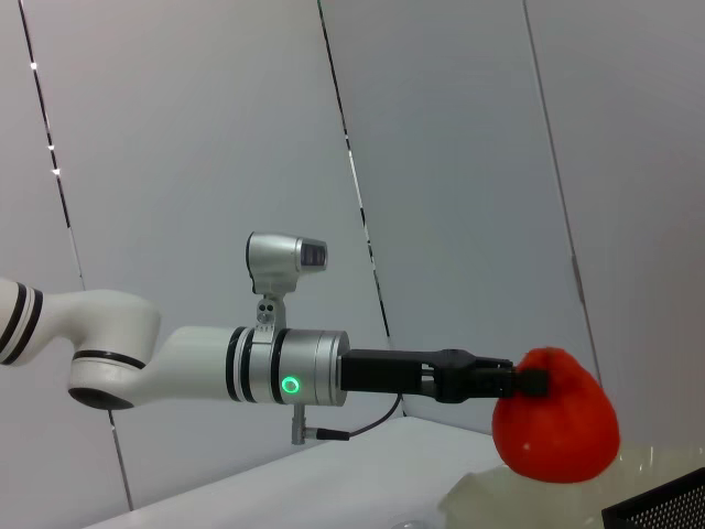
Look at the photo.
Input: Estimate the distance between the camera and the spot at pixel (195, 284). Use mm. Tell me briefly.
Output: About 926 millimetres from the camera.
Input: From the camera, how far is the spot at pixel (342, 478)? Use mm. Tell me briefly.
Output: 803 millimetres.
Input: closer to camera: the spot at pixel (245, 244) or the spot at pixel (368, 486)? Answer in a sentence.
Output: The nearer one is the spot at pixel (368, 486).
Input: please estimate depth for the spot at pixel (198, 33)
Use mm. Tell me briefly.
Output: Depth: 952 millimetres.
